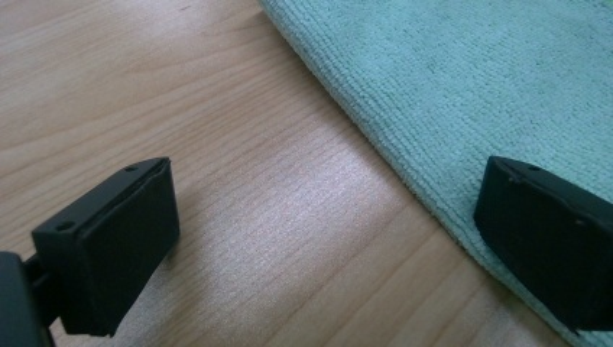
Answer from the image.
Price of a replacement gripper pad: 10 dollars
Estimate, in the real 3D scene, the distance from the cloth @ (x=469, y=87) to the spot at (x=464, y=60). Give it in millimeters.

13 mm

How far away does the cloth @ (x=469, y=87) sit from the point where this was shot, in millimeters?

106 mm

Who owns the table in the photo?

The photo can't show who owns the table.

distance camera the spot at (x=302, y=307)
Give it in millimeters.

88 mm

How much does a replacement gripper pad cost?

A replacement gripper pad costs 10 dollars.

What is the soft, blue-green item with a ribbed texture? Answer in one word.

Cloth

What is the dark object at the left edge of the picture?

a black gripper finger

